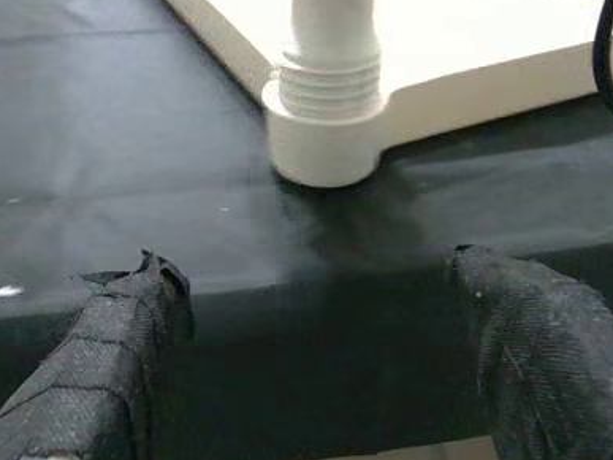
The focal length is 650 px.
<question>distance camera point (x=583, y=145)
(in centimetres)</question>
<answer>Estimated at 29.8 cm.</answer>
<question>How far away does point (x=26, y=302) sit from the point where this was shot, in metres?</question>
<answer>Roughly 0.220 m from the viewpoint.</answer>
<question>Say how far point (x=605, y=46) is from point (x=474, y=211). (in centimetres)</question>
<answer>8.4 cm or so.</answer>
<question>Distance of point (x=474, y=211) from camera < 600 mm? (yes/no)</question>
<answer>Yes</answer>
